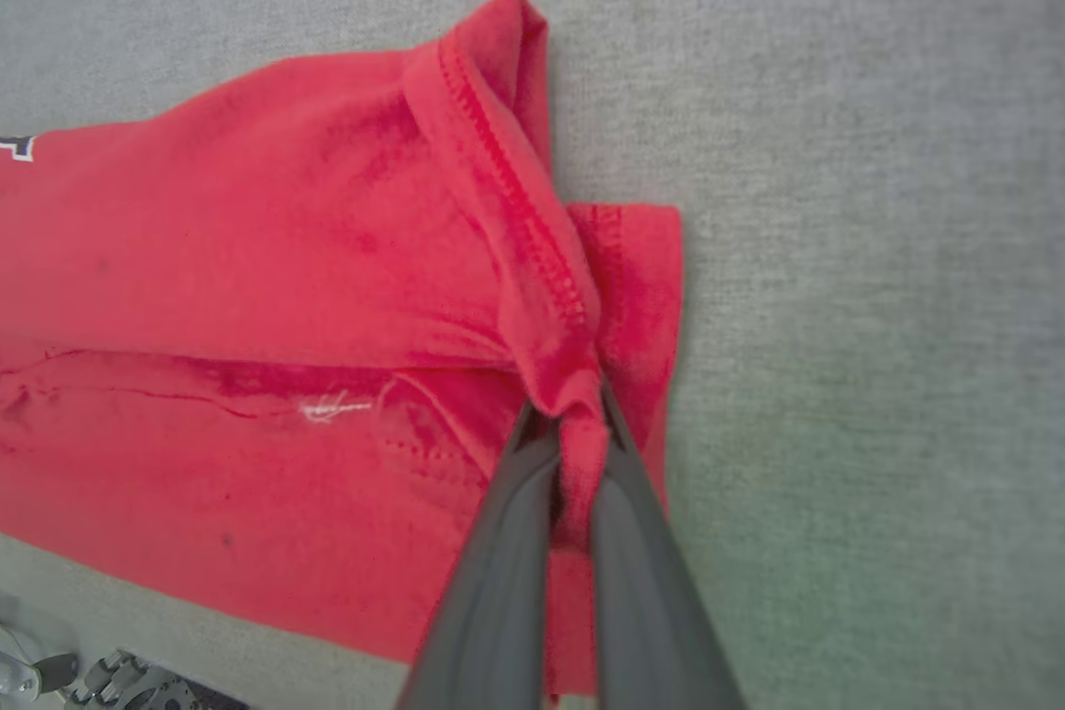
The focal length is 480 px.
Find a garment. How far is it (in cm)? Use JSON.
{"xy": [274, 282], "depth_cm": 12.5}
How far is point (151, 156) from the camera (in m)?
0.139
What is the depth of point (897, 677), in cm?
9.0
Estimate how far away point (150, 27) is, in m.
0.167
